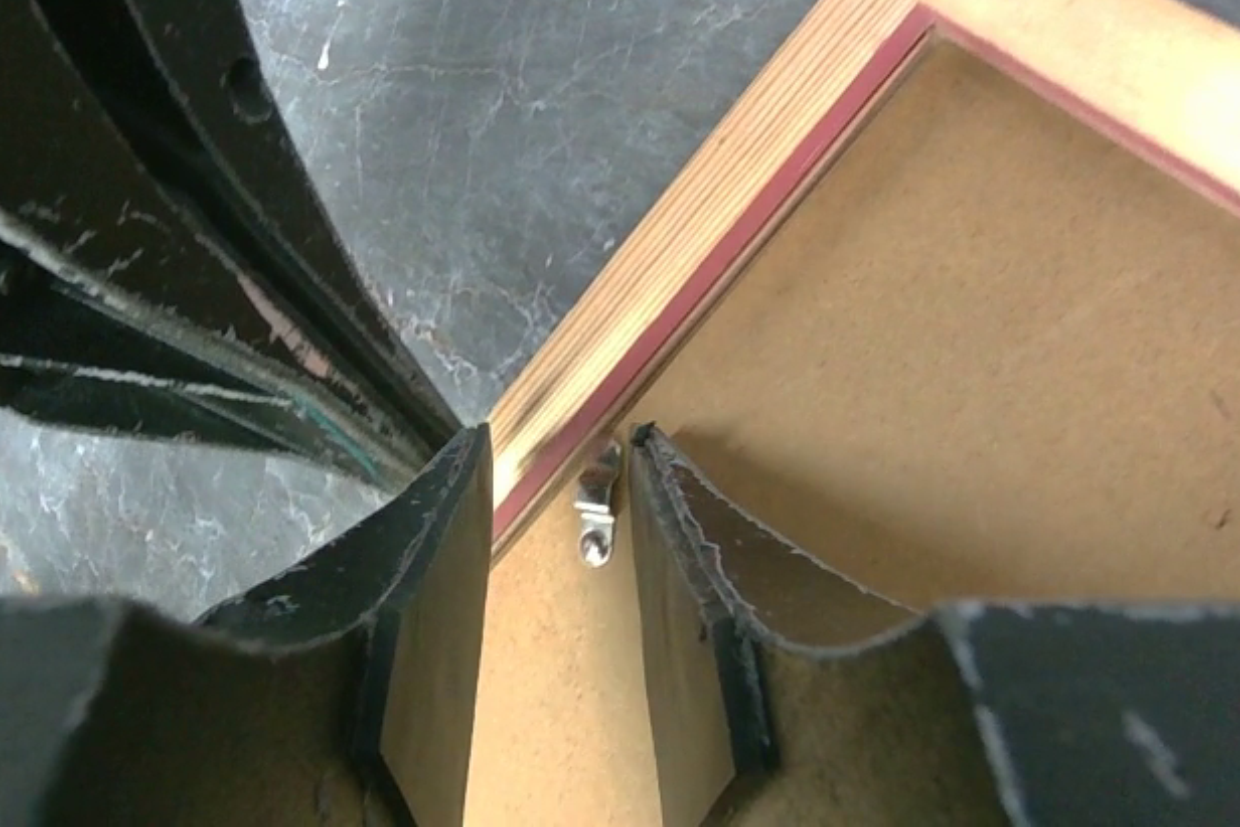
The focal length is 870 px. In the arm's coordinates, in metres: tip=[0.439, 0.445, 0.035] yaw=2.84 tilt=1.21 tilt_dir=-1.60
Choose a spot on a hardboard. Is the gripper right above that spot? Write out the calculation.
Hardboard: pixel (1021, 383)
Where the gripper would land: (582, 448)
Gap right in the picture ≈ 0.071 m
Gap up in the picture ≈ 0.005 m
Picture right, in the arm's axes = (cos(yaw), sin(yaw)) = (cos(2.84), sin(2.84)) = (-0.955, 0.297)
Picture up, in the arm's axes = (-sin(yaw), cos(yaw)) = (-0.297, -0.955)
Move = gap right · picture right + gap up · picture up = 0.071 · (-0.955, 0.297) + 0.005 · (-0.297, -0.955) = (-0.069, 0.016) m
Goal = tip + move = (0.439, 0.445) + (-0.069, 0.016) = (0.370, 0.461) m
Length of the move = √((-0.069)² + 0.016²) = 0.071 m
Lined up (within 0.02 m)? 0.071 ≥ 0.02, so no
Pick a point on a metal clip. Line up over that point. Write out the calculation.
Metal clip: pixel (594, 485)
Where the gripper would land: (582, 448)
Gap right in the picture ≈ 0.001 m
Gap up in the picture ≈ -0.006 m
Picture right, in the arm's axes = (cos(yaw), sin(yaw)) = (cos(2.84), sin(2.84)) = (-0.955, 0.297)
Picture up, in the arm's axes = (-sin(yaw), cos(yaw)) = (-0.297, -0.955)
Move = gap right · picture right + gap up · picture up = 0.001 · (-0.955, 0.297) + (-0.006) · (-0.297, -0.955) = (0.001, 0.006) m
Goal = tip + move = (0.439, 0.445) + (0.001, 0.006) = (0.440, 0.451) m
Length of the move = √(0.001² + 0.006²) = 0.006 m
Already lined up (within 0.02 m)? 0.006 < 0.02, so yes
